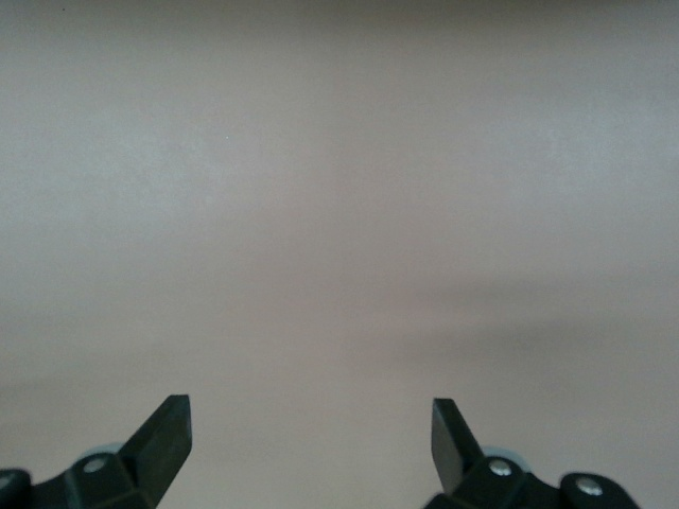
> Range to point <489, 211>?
57.0 cm
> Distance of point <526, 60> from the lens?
54.4 cm
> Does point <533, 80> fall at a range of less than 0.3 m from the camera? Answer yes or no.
No
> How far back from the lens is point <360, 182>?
56.2 cm
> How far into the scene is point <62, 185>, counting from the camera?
55.5 cm
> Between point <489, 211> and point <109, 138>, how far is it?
52.7 cm
